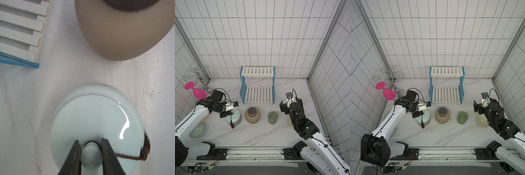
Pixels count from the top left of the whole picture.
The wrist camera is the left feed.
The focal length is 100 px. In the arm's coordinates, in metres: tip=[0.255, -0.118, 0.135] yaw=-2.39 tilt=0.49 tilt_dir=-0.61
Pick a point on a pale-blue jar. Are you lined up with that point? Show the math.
Pale-blue jar: pixel (96, 118)
Going straight down, the gripper lands at: (89, 143)
Error right in the image ~ 0.008 m
Error up in the image ~ 0.024 m
Image right, in the arm's axes = (cos(yaw), sin(yaw)) = (cos(-2.39), sin(-2.39)) = (-0.731, -0.683)
Image up, in the arm's axes = (-sin(yaw), cos(yaw)) = (0.683, -0.731)
Move = error right * image right + error up * image up = 0.008 * (-0.731, -0.683) + 0.024 * (0.683, -0.731) = (0.011, -0.023) m
Target = tip + move = (0.255, -0.118) + (0.011, -0.023) = (0.266, -0.141) m
Length of the move = sqrt(0.011**2 + (-0.023)**2) = 0.025 m
Lined up (within 0.02 m)? 0.025 >= 0.02, so no
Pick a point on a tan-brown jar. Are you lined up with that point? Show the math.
Tan-brown jar: pixel (126, 34)
Going straight down, the gripper lands at: (89, 143)
Error right in the image ~ 0.038 m
Error up in the image ~ 0.099 m
Image right, in the arm's axes = (cos(yaw), sin(yaw)) = (cos(-2.39), sin(-2.39)) = (-0.731, -0.683)
Image up, in the arm's axes = (-sin(yaw), cos(yaw)) = (0.683, -0.731)
Move = error right * image right + error up * image up = 0.038 * (-0.731, -0.683) + 0.099 * (0.683, -0.731) = (0.040, -0.098) m
Target = tip + move = (0.255, -0.118) + (0.040, -0.098) = (0.295, -0.216) m
Length of the move = sqrt(0.040**2 + (-0.098)**2) = 0.106 m
Lined up (within 0.02 m)? 0.106 >= 0.02, so no
